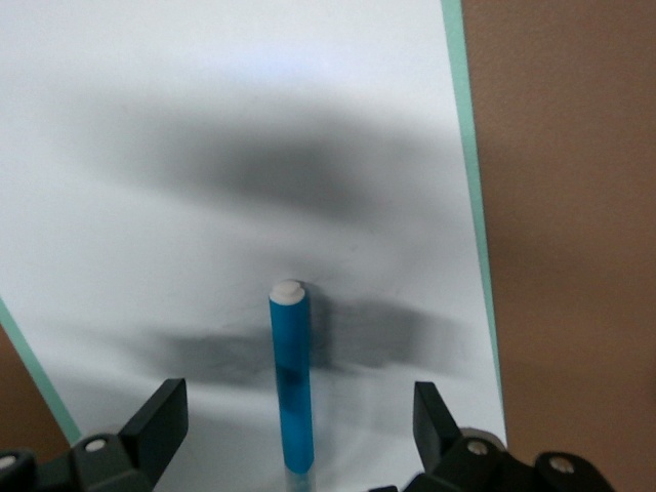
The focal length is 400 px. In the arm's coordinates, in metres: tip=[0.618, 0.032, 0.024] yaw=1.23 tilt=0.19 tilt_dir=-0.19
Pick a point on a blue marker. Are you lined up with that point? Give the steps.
Blue marker: at (288, 299)
Where the gripper would land: (305, 368)
Offset right in the picture: about -0.007 m
Offset up in the picture: about 0.034 m
Picture right, in the arm's axes = (cos(yaw), sin(yaw)) = (cos(1.23), sin(1.23)) = (0.334, 0.942)
Picture up, in the arm's axes = (-sin(yaw), cos(yaw)) = (-0.942, 0.334)
Move = offset right * picture right + offset up * picture up = -0.007 * (0.334, 0.942) + 0.034 * (-0.942, 0.334) = (-0.034, 0.005) m
Target = tip + move = (0.618, 0.032) + (-0.034, 0.005) = (0.584, 0.037) m
Distance to move = sqrt((-0.034)^2 + 0.005^2) = 0.034 m
Lined up (within 0.02 m)? 0.034 >= 0.02, so no
